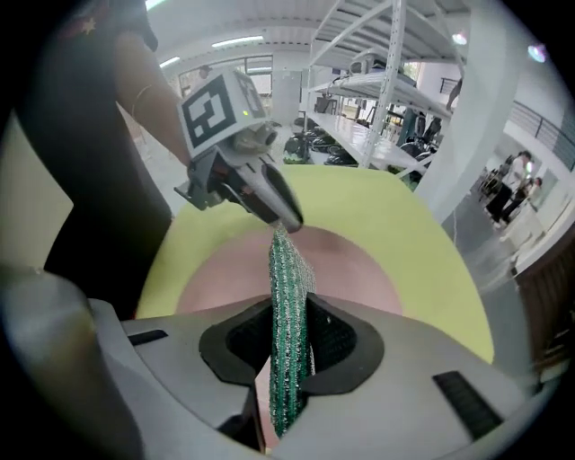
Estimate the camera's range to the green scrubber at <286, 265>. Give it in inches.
approx. 3.9 in

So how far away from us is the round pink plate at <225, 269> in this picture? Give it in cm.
approx. 15.8 cm

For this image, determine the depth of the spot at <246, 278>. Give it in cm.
approx. 16.3 cm

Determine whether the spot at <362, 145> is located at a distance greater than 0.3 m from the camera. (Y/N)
Y

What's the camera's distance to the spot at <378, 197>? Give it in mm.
approx. 307 mm

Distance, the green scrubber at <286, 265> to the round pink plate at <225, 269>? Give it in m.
approx. 0.103 m

